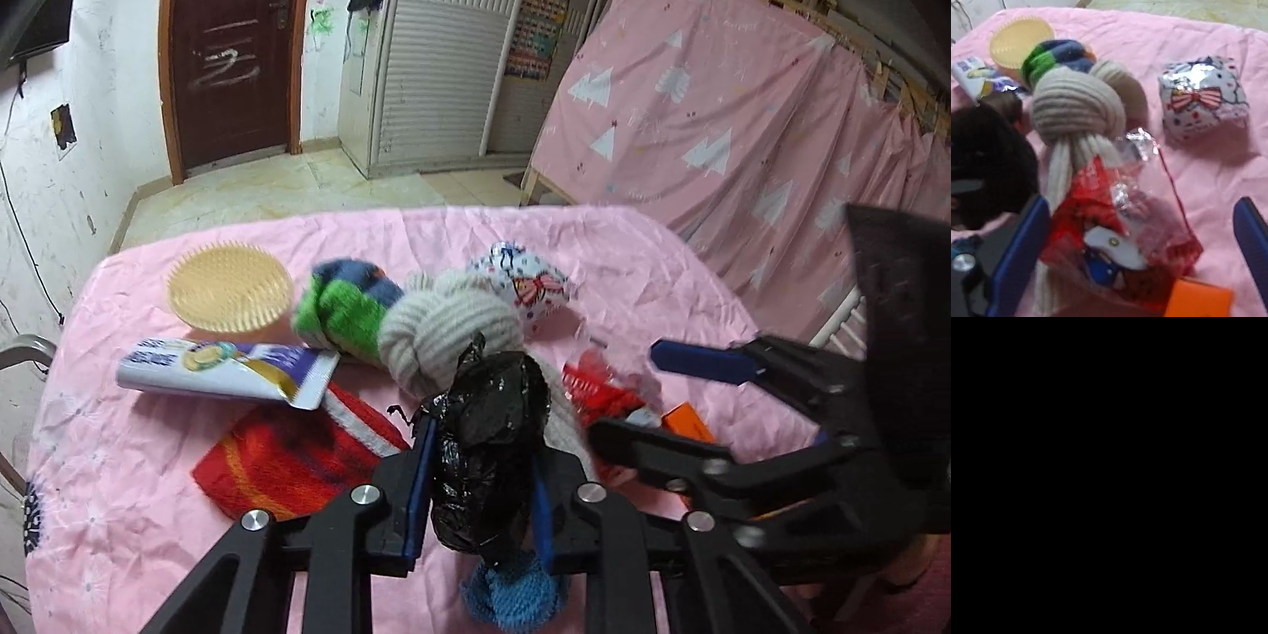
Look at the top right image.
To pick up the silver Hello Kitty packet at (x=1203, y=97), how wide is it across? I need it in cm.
5.0 centimeters

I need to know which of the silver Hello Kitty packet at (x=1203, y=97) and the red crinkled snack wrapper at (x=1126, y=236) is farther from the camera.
the silver Hello Kitty packet

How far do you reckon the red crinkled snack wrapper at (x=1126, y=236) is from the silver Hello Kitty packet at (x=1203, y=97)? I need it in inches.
3.7 inches

